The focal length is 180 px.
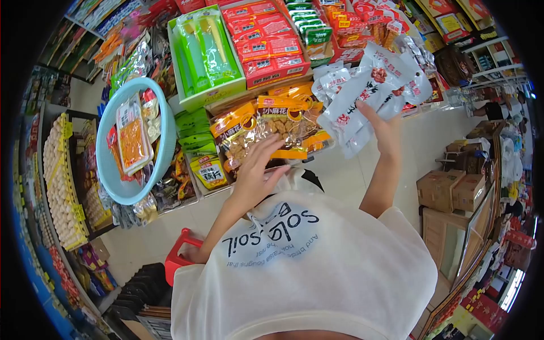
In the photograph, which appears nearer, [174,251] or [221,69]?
[221,69]

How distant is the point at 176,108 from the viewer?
1.257 feet

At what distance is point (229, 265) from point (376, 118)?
13.05 inches

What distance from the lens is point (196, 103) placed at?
327 millimetres

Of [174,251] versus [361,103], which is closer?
[361,103]

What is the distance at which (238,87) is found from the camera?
34.0 centimetres

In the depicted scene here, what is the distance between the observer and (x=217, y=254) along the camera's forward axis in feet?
0.82

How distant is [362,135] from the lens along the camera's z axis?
309 millimetres

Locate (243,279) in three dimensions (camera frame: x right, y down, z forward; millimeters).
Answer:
(-45, 130, 192)

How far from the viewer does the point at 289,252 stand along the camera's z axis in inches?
8.53

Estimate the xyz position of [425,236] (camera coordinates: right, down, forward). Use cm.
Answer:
(194.0, 78.1, 160.1)

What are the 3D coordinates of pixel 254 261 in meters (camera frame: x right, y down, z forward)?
(-0.034, 0.116, 0.221)

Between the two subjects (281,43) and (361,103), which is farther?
(281,43)

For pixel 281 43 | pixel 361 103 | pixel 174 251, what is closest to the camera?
pixel 361 103

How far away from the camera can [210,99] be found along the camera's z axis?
33.8 centimetres

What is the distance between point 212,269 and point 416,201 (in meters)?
2.33

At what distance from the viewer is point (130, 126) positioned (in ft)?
1.03

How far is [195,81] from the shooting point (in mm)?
325

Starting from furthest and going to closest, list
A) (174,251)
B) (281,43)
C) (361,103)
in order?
1. (174,251)
2. (281,43)
3. (361,103)

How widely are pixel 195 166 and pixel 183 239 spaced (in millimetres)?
1252

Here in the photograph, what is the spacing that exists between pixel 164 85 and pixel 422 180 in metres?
2.35

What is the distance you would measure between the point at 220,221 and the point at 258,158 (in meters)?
0.16

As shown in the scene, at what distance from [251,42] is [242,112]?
0.18m
